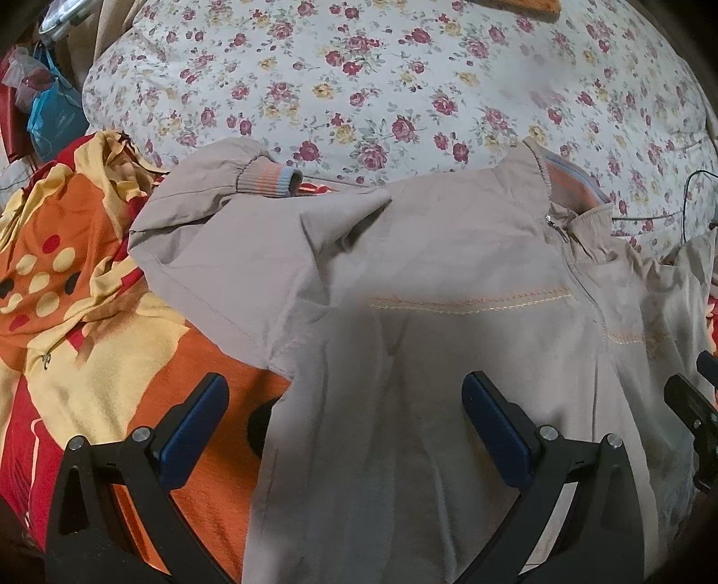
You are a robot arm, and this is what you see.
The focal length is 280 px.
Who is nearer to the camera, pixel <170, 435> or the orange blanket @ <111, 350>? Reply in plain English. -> It looks like pixel <170, 435> is nearer.
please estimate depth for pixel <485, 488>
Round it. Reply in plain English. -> Approximately 9 cm.
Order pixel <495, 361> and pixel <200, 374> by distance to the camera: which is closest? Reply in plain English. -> The nearer one is pixel <495, 361>.
